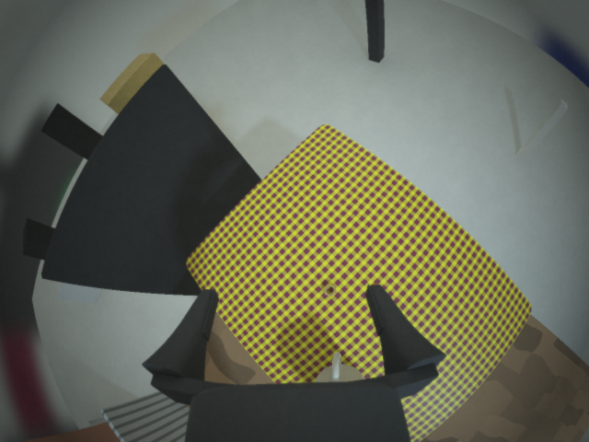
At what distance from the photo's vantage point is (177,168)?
0.57 m

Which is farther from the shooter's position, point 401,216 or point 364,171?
point 364,171

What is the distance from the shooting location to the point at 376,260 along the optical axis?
37.1cm

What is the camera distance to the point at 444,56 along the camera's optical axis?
1.56 meters

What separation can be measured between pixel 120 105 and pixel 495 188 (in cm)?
258.4

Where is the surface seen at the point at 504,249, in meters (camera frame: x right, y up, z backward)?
(1.350, -0.180, -1.035)

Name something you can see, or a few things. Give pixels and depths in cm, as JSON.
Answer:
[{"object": "nut", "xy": [327, 293], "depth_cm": 36.6}]

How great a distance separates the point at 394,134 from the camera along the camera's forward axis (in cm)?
144.9

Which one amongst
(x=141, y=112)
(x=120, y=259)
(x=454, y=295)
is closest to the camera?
(x=454, y=295)

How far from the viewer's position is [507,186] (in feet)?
3.69

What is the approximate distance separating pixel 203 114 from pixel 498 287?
78.7 centimetres

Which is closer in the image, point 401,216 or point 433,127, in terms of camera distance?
point 401,216

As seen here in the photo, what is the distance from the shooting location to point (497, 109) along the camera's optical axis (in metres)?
1.28

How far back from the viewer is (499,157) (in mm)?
1190

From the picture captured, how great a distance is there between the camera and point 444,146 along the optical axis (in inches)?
52.37

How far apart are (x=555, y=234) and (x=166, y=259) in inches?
94.22

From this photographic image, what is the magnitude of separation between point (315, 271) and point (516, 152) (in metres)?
1.98

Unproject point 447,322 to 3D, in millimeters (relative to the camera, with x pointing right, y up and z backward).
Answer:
(262, -174, -306)
